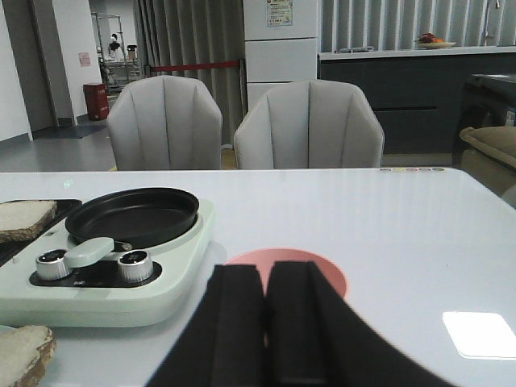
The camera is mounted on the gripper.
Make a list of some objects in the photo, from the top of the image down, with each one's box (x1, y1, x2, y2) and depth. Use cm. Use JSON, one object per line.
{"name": "gray chair", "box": [106, 76, 222, 170], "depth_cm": 180.9}
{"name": "gray chair", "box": [234, 80, 384, 169], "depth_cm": 135.4}
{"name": "brown cushion", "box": [460, 126, 516, 169], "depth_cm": 140.6}
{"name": "black frying pan", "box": [65, 188, 199, 252], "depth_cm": 54.7}
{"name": "black tray", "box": [0, 199, 81, 267], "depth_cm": 47.9}
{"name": "bread slice", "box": [0, 200, 56, 243], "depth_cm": 51.3}
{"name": "light green stove", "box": [0, 200, 214, 327], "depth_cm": 38.1}
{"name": "pink plate", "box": [224, 248, 347, 298], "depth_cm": 43.0}
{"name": "white square coaster", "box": [443, 311, 516, 360], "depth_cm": 38.2}
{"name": "bread slice", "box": [0, 326, 56, 387], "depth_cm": 32.1}

